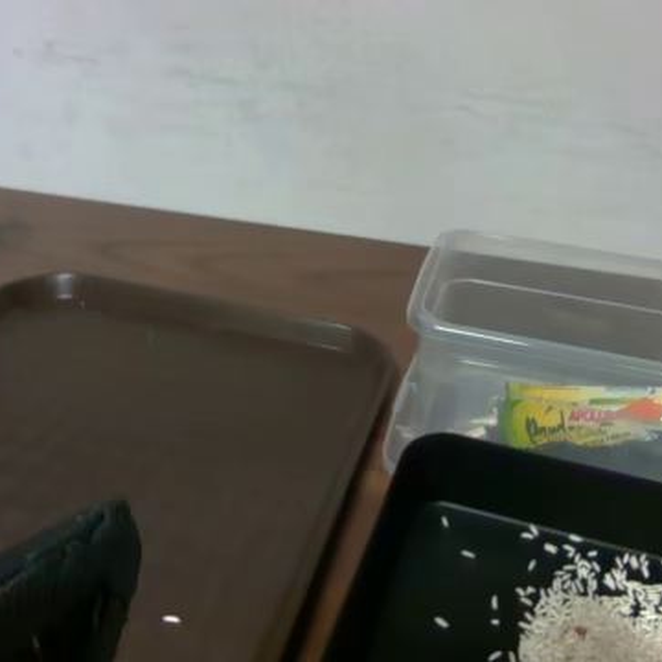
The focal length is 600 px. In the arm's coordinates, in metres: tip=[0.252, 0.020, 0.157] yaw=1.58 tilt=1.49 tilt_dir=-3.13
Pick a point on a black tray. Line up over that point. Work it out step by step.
Black tray: pixel (501, 488)
Where the gripper would land: below the image
Offset right in the image: about 0.053 m
Offset up in the image: about 0.167 m
Image right, in the arm's axes = (cos(yaw), sin(yaw)) = (cos(1.58), sin(1.58)) = (-0.009, 1.000)
Image up, in the arm's axes = (-sin(yaw), cos(yaw)) = (-1.000, -0.009)
Move = offset right * image right + offset up * image up = 0.053 * (-0.009, 1.000) + 0.167 * (-1.000, -0.009) = (-0.167, 0.051) m
New position = tip + move = (0.252, 0.020) + (-0.167, 0.051) = (0.085, 0.071) m
Length of the move = sqrt((-0.167)^2 + 0.051^2) = 0.175 m
Already lined up (within 0.02 m)? 0.175 >= 0.02, so no
